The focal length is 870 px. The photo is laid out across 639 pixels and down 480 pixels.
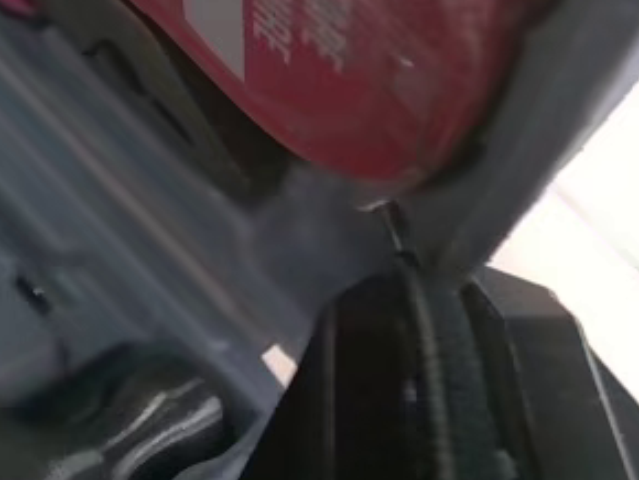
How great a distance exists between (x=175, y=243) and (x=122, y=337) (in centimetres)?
1.6

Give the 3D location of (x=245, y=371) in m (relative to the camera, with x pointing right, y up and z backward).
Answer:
(-0.011, -0.019, -0.123)

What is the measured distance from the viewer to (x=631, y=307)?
24.3 cm

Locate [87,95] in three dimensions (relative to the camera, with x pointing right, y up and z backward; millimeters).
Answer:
(-35, 22, -135)

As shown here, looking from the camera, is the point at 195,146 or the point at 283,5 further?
the point at 195,146

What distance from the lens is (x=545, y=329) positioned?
0.232 ft

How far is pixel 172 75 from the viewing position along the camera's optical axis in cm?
10.9

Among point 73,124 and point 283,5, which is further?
point 73,124

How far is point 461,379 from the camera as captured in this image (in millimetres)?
67

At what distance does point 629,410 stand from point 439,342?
16 millimetres

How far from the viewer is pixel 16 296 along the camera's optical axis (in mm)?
128

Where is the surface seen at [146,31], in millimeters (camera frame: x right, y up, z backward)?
(-20, 24, -102)

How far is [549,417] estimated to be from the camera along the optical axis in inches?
2.49

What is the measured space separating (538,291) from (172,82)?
56 millimetres

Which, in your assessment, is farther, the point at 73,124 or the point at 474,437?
the point at 73,124

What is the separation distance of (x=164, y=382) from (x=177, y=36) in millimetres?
53

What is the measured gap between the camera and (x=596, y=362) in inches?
2.69

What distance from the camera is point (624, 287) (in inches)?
9.75

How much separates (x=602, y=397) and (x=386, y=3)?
34 mm

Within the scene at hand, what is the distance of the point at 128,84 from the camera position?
0.415 ft

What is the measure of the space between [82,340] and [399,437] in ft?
0.25
